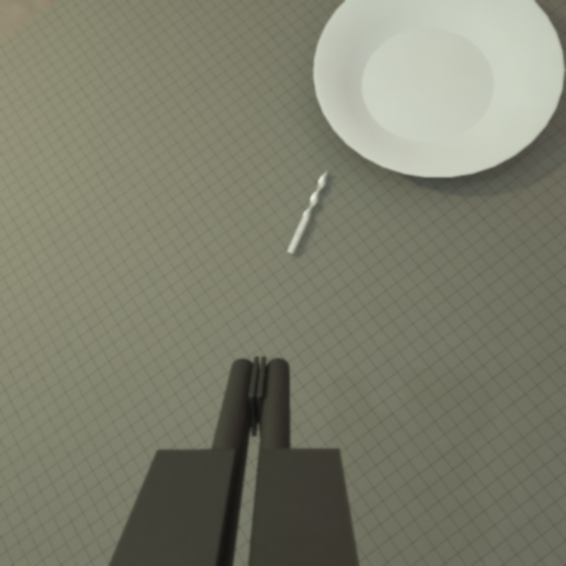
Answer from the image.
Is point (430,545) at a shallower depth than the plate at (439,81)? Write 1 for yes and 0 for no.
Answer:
1
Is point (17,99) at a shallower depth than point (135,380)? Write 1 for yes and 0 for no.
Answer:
0
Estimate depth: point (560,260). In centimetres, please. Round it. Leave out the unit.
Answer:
27
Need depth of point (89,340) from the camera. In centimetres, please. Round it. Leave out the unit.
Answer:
29
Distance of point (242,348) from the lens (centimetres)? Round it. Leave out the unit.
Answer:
28
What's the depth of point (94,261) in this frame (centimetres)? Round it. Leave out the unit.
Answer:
30
